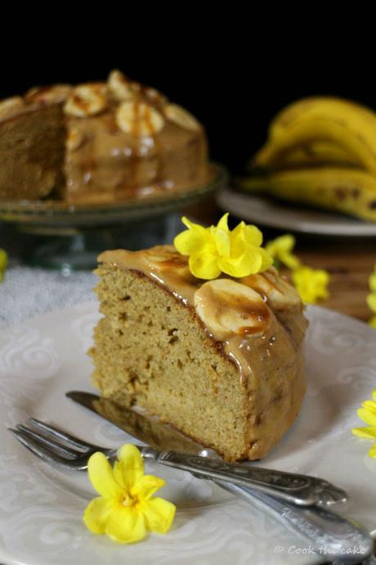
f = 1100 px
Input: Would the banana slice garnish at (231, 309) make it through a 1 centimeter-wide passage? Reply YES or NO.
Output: NO
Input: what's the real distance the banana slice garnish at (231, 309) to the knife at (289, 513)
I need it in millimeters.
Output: 106 millimeters
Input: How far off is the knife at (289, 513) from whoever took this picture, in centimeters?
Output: 42.9 centimeters
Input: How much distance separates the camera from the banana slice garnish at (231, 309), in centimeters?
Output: 49.8 centimeters
